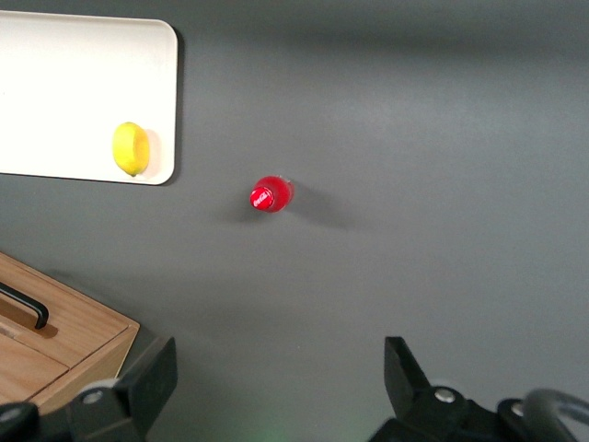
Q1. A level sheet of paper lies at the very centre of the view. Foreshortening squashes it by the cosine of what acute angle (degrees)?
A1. 8

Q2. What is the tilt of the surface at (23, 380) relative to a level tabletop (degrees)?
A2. 76

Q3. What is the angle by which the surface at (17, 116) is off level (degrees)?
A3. 0

